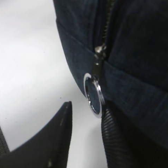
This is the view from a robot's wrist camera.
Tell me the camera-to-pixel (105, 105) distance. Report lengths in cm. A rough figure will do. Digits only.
11

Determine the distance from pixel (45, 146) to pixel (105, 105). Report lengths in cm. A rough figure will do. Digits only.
5

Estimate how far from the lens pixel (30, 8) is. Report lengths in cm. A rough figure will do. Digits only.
37

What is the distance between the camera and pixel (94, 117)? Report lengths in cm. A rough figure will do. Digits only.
19

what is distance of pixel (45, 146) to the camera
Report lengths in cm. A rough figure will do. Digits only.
7

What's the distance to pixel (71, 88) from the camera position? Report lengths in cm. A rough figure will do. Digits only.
22

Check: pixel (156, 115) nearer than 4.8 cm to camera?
no

